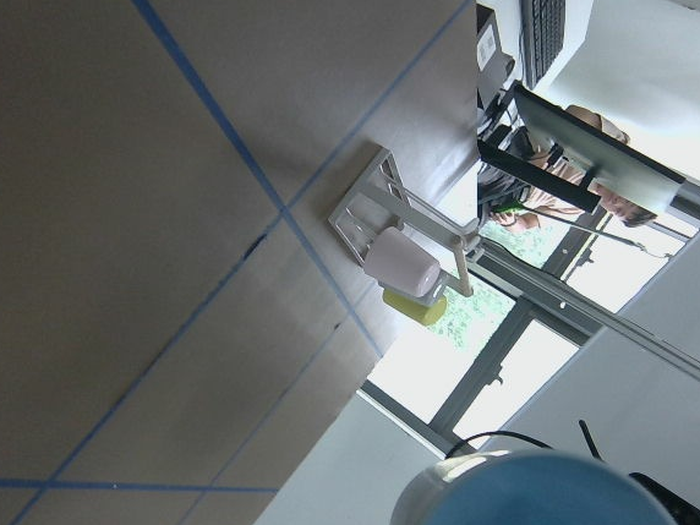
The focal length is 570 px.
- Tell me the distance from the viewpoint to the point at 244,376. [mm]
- 834 mm
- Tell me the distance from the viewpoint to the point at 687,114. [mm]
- 2408 mm
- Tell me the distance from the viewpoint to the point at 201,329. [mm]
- 675 mm
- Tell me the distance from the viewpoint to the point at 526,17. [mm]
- 1188 mm
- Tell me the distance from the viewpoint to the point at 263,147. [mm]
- 586 mm
